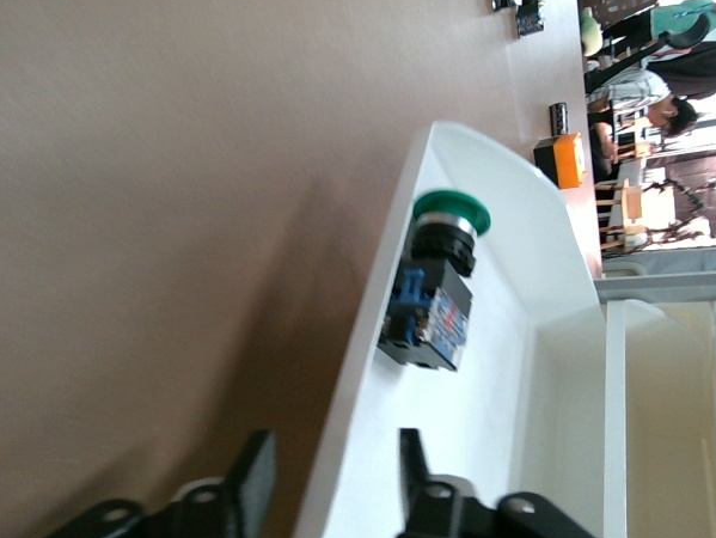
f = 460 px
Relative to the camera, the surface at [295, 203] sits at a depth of 0.274 m.
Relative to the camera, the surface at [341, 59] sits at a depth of 0.320 m.
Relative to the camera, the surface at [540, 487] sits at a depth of 0.313 m.
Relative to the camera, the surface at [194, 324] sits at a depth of 0.213 m.
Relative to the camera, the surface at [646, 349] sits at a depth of 0.373 m.
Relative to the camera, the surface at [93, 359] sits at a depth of 0.175 m.
